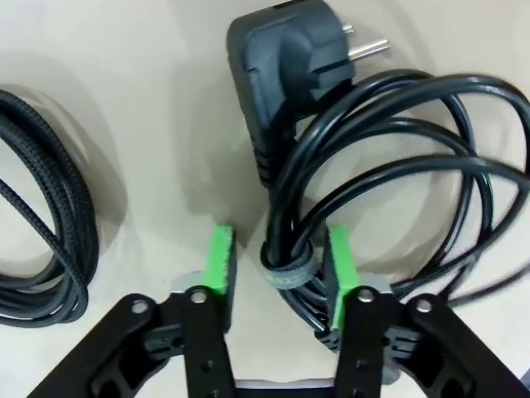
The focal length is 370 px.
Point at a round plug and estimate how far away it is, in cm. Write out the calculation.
Pixel: (289, 60)
Endpoints: (239, 104), (355, 73)
Size in the image = sqrt((355 - 239)**2 + (104 - 73)**2) = 120 px
True size ~ 3.6 cm
Distance from the camera = focal length * true size / size in the image = 370 * 3.6 / 120 = 11.1 cm
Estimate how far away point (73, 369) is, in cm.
7.3
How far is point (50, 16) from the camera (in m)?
0.116
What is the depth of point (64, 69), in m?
0.124
